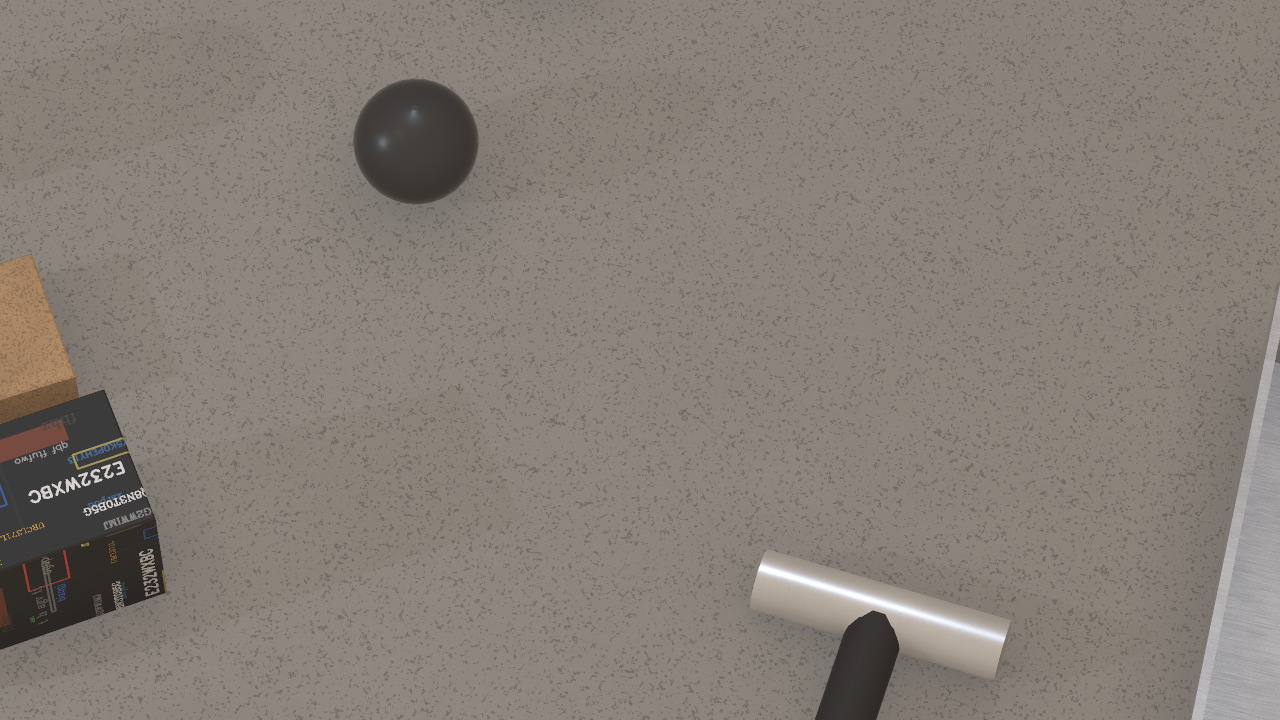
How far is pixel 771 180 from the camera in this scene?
7.266ft

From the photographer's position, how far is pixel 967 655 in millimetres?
2073

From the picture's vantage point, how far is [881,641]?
2072 millimetres

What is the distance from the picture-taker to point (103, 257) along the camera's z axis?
2.189 meters

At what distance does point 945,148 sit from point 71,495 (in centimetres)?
44.6

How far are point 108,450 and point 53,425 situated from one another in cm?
2.7

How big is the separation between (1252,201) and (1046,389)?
5.50 inches

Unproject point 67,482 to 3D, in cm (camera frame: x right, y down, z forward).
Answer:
(-24.3, 5.2, 205.3)

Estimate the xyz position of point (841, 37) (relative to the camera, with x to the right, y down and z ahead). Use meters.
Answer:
(0.094, -0.150, 2.254)

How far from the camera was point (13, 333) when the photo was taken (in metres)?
2.144

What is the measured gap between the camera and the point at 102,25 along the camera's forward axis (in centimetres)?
225.2

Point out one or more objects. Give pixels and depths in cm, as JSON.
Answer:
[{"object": "ball", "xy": [416, 141], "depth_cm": 216.0}]

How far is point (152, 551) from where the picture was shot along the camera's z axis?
206.9 centimetres

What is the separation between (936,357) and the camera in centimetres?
217.0

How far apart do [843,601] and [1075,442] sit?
0.143 m
